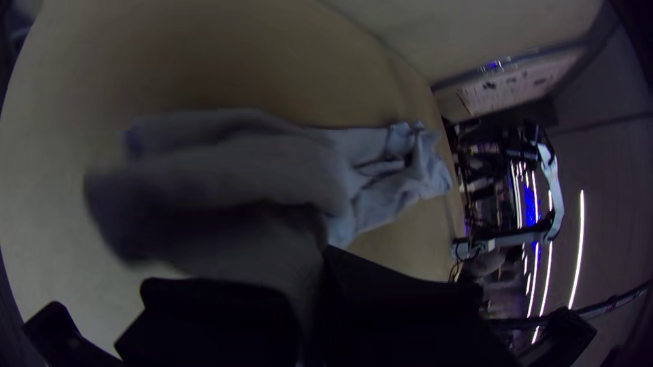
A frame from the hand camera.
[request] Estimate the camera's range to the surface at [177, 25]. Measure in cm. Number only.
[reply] 17.3
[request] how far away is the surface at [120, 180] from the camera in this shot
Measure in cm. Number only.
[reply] 12.6
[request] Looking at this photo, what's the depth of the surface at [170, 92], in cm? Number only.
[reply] 16.7
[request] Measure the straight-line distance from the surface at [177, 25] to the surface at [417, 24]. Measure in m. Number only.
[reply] 0.627
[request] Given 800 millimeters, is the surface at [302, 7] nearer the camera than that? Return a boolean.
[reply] true
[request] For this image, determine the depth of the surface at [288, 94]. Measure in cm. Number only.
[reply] 26.6
